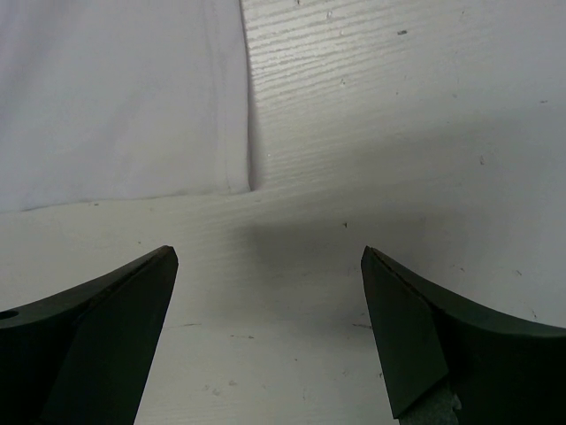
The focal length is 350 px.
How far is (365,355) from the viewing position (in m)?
0.217

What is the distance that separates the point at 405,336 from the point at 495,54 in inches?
5.47

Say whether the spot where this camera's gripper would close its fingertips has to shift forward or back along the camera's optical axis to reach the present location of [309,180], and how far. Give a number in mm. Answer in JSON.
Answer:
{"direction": "forward", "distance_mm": 39}

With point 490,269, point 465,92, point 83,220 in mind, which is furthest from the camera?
point 83,220

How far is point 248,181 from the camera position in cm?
19.3

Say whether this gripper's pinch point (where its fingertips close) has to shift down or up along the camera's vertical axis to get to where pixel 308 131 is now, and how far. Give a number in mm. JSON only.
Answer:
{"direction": "up", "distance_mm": 61}

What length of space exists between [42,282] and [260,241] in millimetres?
161

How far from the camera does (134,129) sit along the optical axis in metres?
0.194

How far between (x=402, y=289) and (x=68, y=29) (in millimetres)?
210

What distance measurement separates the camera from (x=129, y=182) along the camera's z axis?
0.672ft

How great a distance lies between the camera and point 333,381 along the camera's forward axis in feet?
0.742

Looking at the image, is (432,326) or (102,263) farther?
(102,263)

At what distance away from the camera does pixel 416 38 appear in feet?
0.528

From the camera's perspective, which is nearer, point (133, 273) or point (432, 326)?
point (432, 326)

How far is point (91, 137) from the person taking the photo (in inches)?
7.86

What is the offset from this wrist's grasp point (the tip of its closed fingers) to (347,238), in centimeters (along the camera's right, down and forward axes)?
(4.2, -0.5, 4.6)

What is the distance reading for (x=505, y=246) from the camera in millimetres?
183

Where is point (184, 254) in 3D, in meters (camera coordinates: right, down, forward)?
(-0.061, 0.023, 0.214)

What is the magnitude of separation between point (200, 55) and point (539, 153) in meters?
0.176

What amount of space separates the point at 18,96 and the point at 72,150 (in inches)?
1.63

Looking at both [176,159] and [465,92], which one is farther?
[176,159]

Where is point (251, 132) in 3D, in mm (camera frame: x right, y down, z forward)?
(-17, -46, 185)

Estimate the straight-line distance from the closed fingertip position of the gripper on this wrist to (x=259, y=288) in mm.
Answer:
70

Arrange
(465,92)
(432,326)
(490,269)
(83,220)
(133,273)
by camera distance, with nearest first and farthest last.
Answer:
(432,326)
(133,273)
(465,92)
(490,269)
(83,220)

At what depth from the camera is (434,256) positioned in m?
0.190

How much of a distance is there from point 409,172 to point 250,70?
97 millimetres

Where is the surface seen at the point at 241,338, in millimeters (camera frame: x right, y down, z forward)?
(-27, 79, 227)
